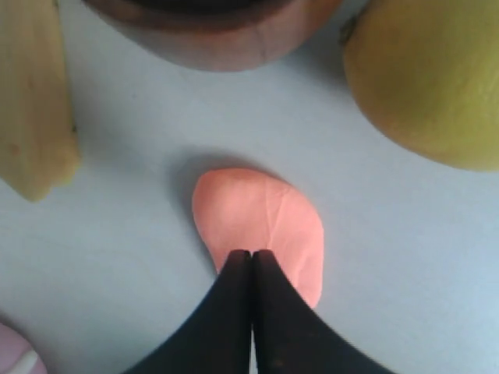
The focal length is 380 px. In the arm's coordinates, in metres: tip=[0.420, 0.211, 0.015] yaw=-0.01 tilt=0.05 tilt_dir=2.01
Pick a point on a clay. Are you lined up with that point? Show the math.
Clay: pixel (246, 209)
Going straight down, the gripper lands at: (253, 240)
Offset right in the image: about -0.002 m
Offset up in the image: about 0.011 m
Image right, in the arm's axes = (cos(yaw), sin(yaw)) = (cos(-0.01), sin(-0.01)) = (1.000, -0.010)
Image up, in the arm's axes = (-sin(yaw), cos(yaw)) = (0.010, 1.000)
Move = offset right * image right + offset up * image up = -0.002 * (1.000, -0.010) + 0.011 * (0.010, 1.000) = (-0.002, 0.011) m
Target = tip + move = (0.420, 0.211) + (-0.002, 0.011) = (0.418, 0.222) m
Distance to move = sqrt((-0.002)^2 + 0.011^2) = 0.011 m
Lined up (within 0.02 m)? 0.011 < 0.02, so yes
